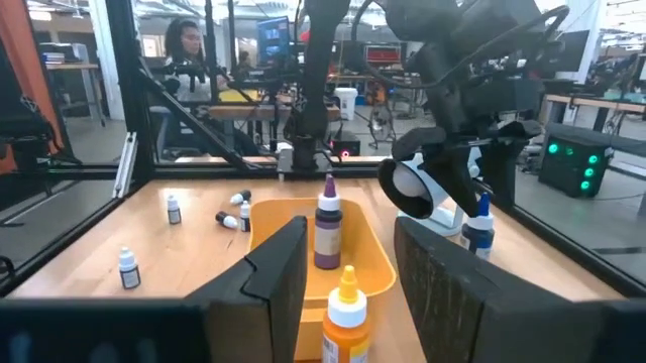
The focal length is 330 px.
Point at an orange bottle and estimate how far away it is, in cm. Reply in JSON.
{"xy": [346, 328], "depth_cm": 22.3}
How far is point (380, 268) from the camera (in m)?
0.320
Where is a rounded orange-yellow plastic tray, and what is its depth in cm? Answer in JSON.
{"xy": [275, 212], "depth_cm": 43.8}
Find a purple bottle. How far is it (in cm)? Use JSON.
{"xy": [328, 216], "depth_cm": 39.9}
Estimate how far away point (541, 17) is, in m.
0.310
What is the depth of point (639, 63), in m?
2.617
